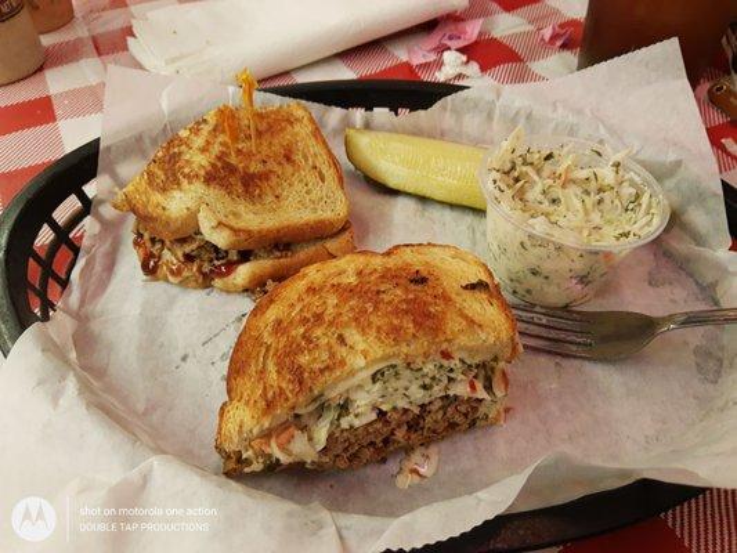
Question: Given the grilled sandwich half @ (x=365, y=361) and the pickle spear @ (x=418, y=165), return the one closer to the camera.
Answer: The grilled sandwich half.

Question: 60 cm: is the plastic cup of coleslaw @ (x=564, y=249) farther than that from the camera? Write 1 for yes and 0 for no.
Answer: 0

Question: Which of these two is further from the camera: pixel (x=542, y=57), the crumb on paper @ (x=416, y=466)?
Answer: Pixel (x=542, y=57).

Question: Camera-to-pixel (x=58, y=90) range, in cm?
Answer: 52.8 cm.

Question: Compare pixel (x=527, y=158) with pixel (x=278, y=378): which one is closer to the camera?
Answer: Pixel (x=278, y=378).

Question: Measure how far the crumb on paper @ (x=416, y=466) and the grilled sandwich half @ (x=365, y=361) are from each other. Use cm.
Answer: 5.2 cm.

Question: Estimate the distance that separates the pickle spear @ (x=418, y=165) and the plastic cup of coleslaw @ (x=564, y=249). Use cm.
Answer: 9.2 cm.

